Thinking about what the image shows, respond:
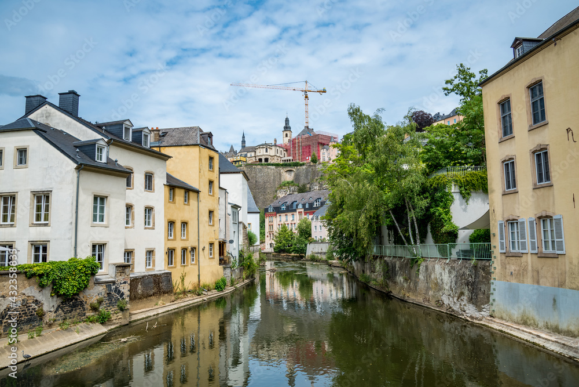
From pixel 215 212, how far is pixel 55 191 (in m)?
15.2

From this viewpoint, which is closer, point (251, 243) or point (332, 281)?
point (332, 281)

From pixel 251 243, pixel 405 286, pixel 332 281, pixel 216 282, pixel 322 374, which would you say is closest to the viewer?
pixel 322 374

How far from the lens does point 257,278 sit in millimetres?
45750

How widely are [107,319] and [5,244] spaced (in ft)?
19.8

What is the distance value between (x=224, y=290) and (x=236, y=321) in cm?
1081

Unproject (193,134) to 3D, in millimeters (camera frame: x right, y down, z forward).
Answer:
(-7810, -4784, 31641)

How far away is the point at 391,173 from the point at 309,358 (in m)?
13.3

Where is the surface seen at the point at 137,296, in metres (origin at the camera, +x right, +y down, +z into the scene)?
(-8.93, 6.06, 22.95)

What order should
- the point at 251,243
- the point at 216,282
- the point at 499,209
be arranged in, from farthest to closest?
the point at 251,243 > the point at 216,282 > the point at 499,209

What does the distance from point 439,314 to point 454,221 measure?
20.0ft

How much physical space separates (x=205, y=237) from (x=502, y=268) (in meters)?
21.2

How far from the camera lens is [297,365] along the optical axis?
14492mm

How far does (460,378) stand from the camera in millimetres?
12484

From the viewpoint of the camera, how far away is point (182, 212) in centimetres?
2858

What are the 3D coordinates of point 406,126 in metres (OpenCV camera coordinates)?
(7.65, -4.35, 25.50)

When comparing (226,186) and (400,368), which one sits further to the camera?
(226,186)

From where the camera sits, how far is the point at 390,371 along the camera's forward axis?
13305 mm

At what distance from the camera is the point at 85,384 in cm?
1227

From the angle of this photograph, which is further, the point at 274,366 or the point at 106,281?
the point at 106,281

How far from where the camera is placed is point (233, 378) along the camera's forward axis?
13.1 meters

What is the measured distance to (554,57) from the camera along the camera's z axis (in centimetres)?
1509

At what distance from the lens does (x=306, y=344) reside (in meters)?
17.1
